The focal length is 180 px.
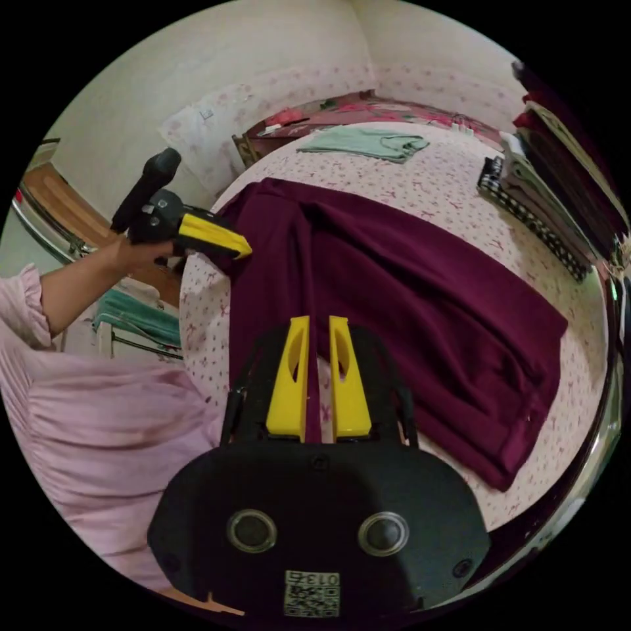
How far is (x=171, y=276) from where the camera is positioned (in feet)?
4.452

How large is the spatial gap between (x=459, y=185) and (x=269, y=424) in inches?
20.46

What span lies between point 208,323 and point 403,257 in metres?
0.313

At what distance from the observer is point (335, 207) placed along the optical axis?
0.957ft

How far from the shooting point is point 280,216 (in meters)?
0.297

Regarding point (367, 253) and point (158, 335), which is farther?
point (158, 335)

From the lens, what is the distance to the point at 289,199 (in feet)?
1.053

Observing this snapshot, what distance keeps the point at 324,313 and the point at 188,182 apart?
179.2 cm

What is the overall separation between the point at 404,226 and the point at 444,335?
18.0 centimetres

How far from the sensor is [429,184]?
0.928 feet

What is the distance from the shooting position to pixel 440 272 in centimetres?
18.9

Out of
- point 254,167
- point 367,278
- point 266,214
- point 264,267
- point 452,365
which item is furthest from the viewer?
point 254,167

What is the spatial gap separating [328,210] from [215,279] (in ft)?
0.775

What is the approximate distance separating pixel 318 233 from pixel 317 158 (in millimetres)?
366

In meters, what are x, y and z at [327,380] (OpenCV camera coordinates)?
(0.012, 0.069, 0.207)

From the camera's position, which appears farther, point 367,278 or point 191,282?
point 191,282

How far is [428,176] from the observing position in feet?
0.960

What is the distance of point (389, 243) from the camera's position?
222 mm

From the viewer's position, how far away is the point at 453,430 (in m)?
0.140

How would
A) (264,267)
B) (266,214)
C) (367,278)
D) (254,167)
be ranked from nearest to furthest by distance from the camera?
(367,278) < (264,267) < (266,214) < (254,167)

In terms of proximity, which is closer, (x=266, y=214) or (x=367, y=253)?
(x=367, y=253)

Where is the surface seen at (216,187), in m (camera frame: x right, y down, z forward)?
(-0.900, -1.188, 1.253)

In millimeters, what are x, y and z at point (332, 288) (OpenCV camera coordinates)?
(19, -39, 227)
